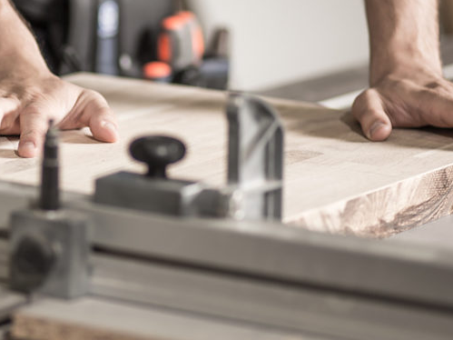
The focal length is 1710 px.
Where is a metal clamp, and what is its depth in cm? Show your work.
Position in the image: (195, 196)
Opposite edges: (93, 200), (282, 152)
Apparent size = sqrt((282 - 93)^2 + (200 - 152)^2) = 195 px
Actual size ≈ 15.6 cm
Depth = focal length * actual size / apparent size = 1710 * 15.6 / 195 = 136.8 cm
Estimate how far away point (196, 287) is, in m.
1.34
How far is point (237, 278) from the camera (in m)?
1.33
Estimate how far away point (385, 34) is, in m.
1.93
